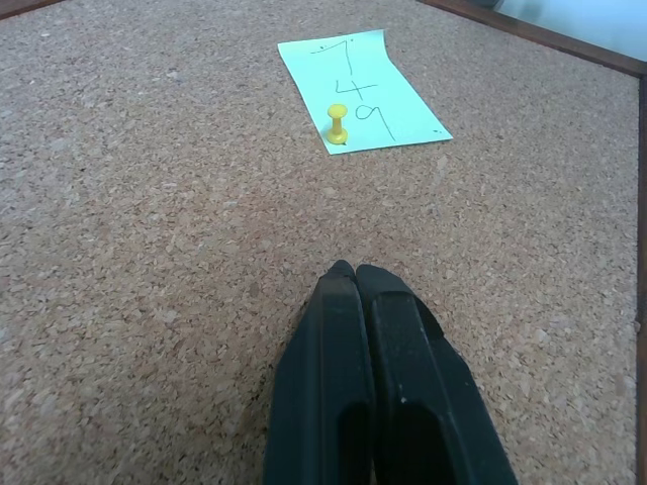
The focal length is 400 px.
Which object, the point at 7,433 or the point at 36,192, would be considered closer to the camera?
the point at 7,433

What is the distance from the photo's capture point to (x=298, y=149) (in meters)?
0.140

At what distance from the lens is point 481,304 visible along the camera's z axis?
0.110 meters

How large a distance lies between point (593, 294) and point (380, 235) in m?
0.066

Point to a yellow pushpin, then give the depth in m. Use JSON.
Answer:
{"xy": [337, 123], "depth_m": 0.139}

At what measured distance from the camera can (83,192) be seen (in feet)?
0.377

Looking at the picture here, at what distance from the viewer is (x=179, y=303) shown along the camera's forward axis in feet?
0.321

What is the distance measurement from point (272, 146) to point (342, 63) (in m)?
0.069

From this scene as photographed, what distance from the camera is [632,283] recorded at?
0.123 m

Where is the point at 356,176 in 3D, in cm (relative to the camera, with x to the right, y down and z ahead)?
(1.1, -2.4, 13.6)

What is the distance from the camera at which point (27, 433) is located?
7.7 centimetres

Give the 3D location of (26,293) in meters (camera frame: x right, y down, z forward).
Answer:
(-0.071, 0.011, 0.094)

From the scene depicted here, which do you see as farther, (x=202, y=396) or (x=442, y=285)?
(x=442, y=285)

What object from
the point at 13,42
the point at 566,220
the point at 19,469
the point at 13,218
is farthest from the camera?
the point at 13,42

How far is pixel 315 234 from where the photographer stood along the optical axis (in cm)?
11.7

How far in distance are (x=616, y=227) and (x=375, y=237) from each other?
8.8cm

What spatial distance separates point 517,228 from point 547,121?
7.6cm

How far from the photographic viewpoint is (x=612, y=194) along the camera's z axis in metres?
0.149
